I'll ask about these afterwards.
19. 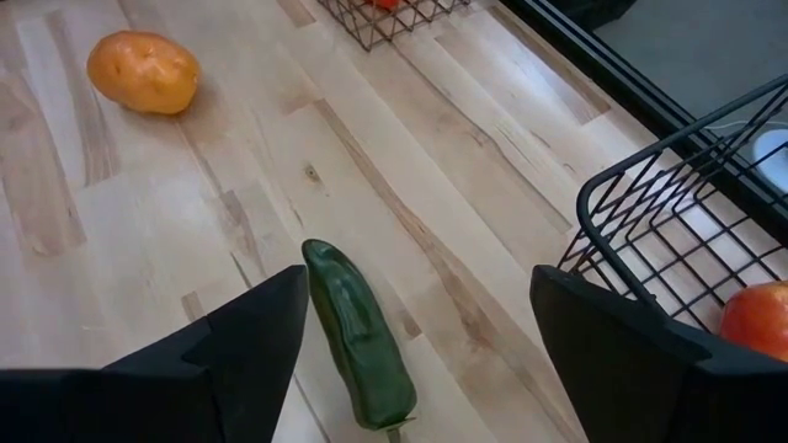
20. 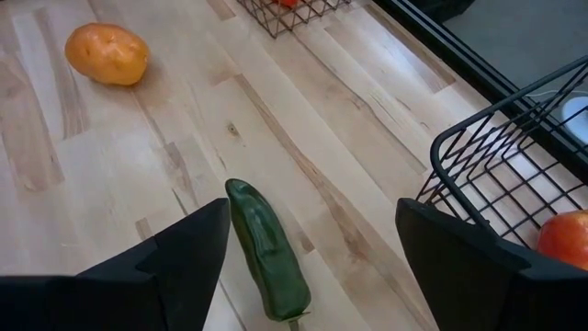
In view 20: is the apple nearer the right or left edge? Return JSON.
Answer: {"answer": "right"}
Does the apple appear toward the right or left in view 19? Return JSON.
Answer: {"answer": "right"}
